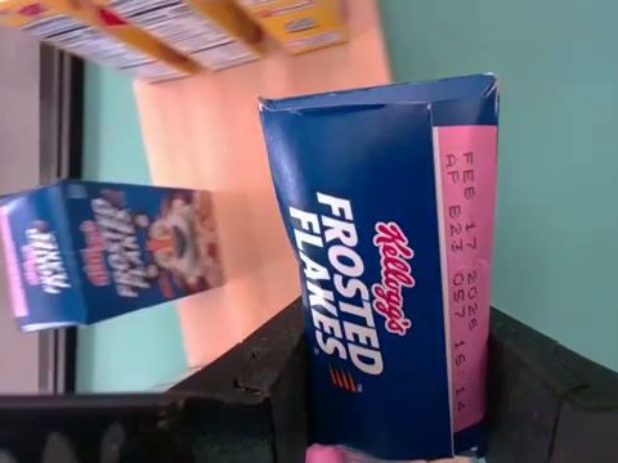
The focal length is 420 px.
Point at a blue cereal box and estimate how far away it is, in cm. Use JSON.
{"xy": [111, 243], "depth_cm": 21.4}
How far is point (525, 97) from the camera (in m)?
0.28
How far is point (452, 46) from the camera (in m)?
0.29
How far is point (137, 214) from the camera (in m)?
0.23
